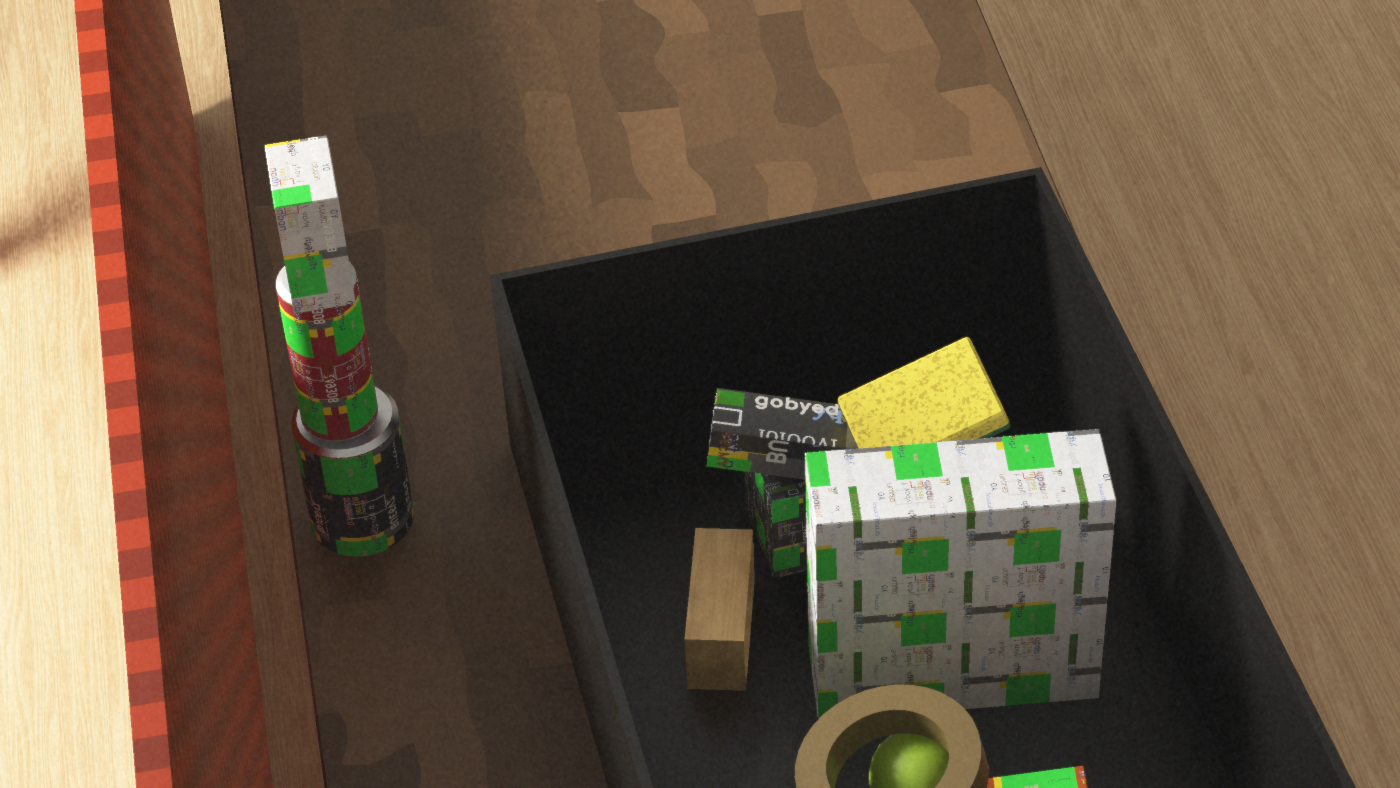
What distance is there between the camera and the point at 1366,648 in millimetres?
2823

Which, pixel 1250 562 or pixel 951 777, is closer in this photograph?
pixel 951 777

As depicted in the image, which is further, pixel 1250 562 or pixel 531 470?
pixel 1250 562

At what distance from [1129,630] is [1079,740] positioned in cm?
10.3

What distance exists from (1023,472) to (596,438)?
41.5cm

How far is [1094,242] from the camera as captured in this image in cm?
323.1

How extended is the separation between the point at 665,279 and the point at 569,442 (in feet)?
0.520

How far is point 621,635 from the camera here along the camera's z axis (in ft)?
6.775

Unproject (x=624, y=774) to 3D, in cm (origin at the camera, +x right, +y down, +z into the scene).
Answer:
(-4.6, 23.4, 184.9)

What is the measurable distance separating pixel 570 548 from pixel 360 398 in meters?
0.221

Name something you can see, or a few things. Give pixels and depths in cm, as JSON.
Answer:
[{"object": "sponge", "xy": [927, 402], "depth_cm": 199.0}]

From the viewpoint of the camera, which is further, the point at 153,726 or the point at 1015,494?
the point at 1015,494

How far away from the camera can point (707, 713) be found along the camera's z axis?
6.609ft

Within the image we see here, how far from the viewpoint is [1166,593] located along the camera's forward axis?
202.1 centimetres

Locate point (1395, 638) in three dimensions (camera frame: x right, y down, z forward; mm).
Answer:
(654, 230, 2830)

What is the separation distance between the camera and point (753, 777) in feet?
6.481

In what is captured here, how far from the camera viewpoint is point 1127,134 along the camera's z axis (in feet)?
11.001

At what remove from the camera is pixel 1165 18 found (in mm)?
3495
